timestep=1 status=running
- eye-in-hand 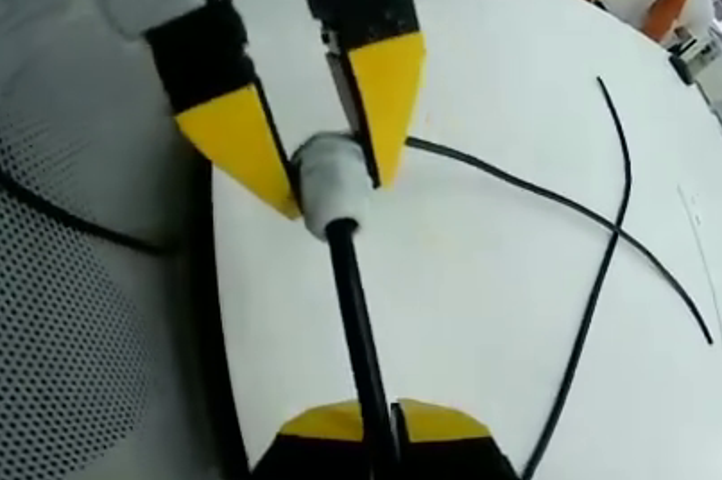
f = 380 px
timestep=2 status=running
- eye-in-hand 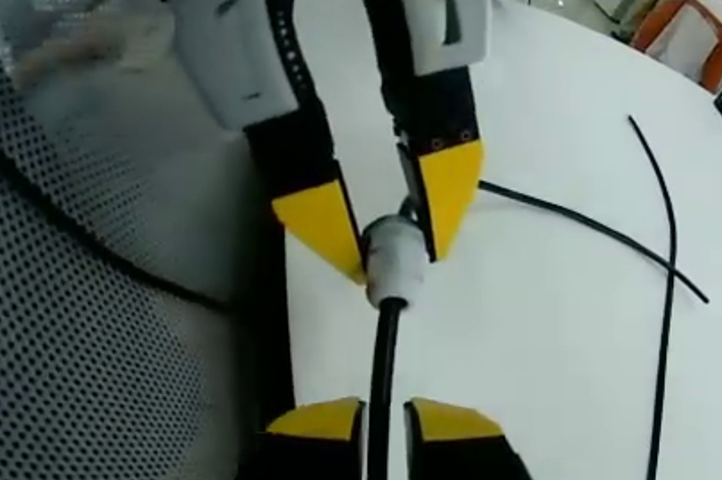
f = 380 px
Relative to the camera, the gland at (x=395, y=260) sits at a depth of 4.7 inches.
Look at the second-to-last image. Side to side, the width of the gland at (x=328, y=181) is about 0.8 inches.
